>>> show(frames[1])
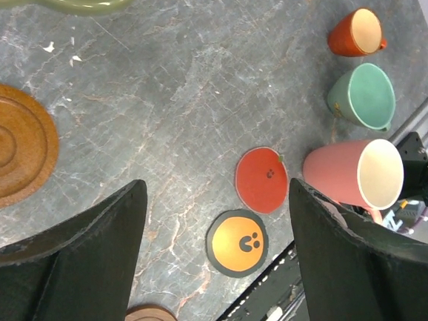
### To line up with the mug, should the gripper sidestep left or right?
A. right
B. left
A

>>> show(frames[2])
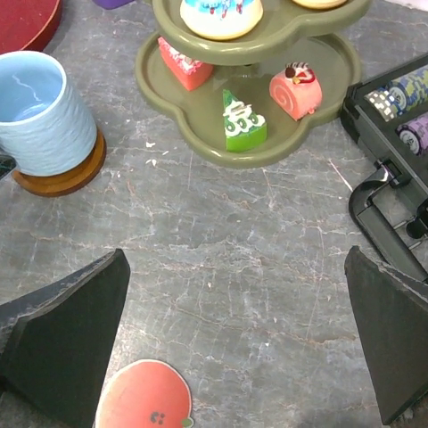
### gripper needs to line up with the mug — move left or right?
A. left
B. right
A

